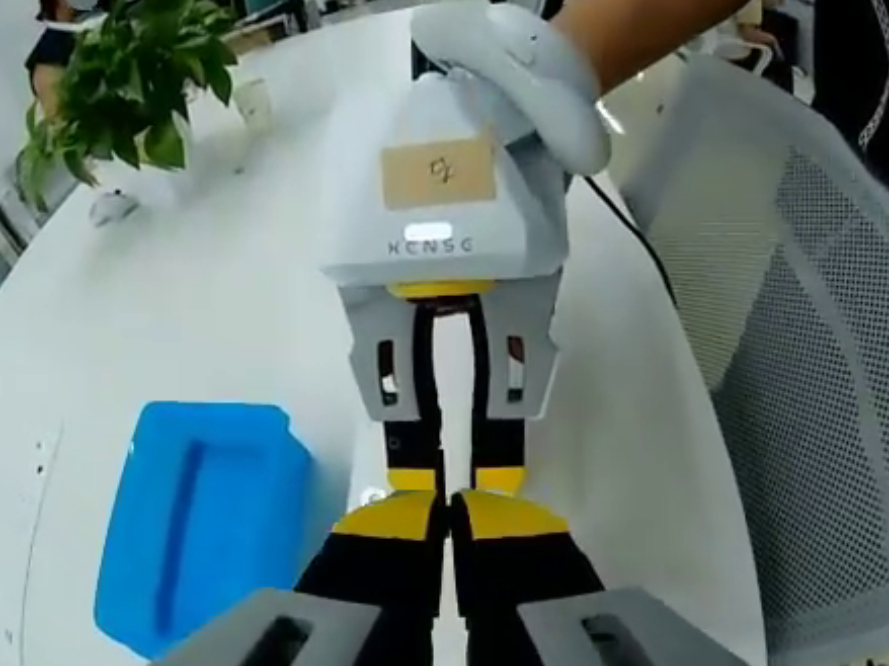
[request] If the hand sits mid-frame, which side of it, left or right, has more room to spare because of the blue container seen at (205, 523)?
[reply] right
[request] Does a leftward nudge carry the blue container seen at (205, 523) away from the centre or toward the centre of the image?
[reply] away from the centre
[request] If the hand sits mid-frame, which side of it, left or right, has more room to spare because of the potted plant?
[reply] right
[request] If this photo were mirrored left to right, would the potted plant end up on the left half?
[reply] no
